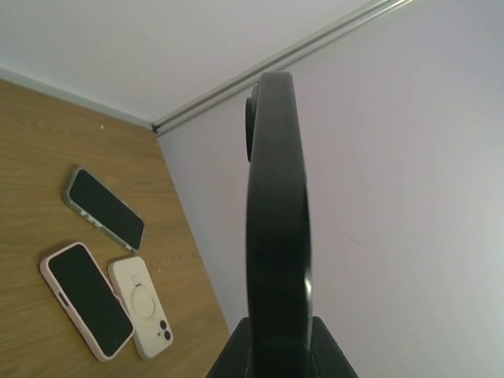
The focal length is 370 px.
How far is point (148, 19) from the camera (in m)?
0.555
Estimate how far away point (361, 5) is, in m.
0.758
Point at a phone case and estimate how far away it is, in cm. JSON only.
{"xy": [45, 266], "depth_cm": 43.7}
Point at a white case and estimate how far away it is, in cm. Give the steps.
Pixel: (131, 279)
Opposite edges: (124, 260), (158, 351)
Span in pixels = √((158 − 124)² + (351 − 260)²) = 97 px
Physical span ≈ 14.7 cm
Distance = focal length × physical span ÷ span in pixels = 370 × 14.7 ÷ 97 = 56.1 cm
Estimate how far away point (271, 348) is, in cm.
6.3
